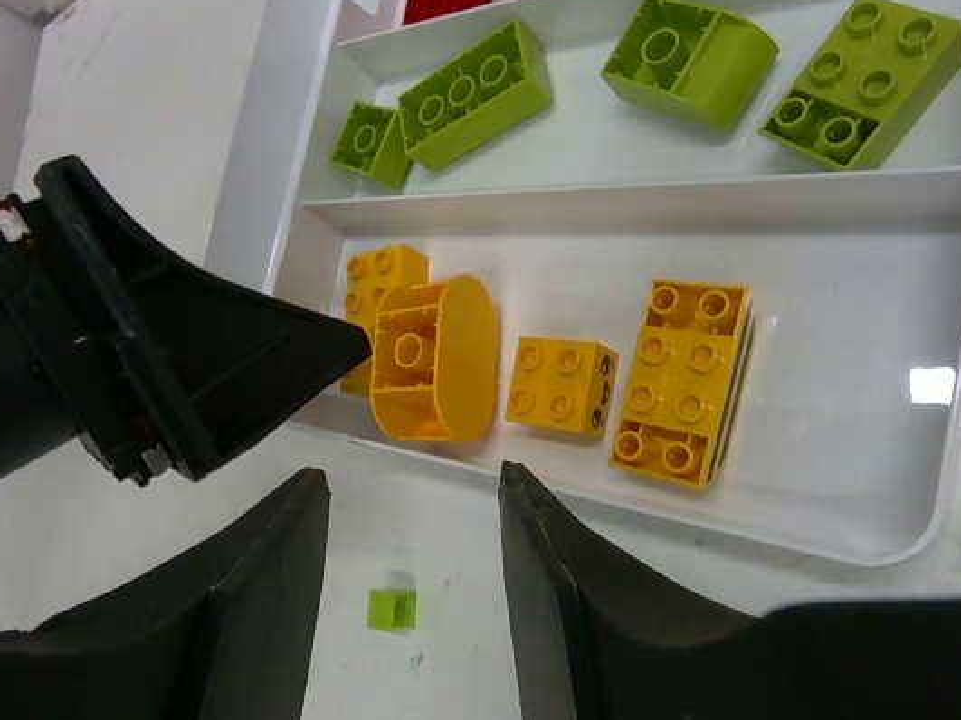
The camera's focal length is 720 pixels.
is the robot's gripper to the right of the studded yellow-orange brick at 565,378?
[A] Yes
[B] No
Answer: [B] No
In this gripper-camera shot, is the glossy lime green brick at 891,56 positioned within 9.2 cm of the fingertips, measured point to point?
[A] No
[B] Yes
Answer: [A] No
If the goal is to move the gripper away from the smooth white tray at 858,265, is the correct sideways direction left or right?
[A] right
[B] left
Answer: [B] left
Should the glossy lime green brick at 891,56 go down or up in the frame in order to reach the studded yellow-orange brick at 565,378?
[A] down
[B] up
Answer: [A] down
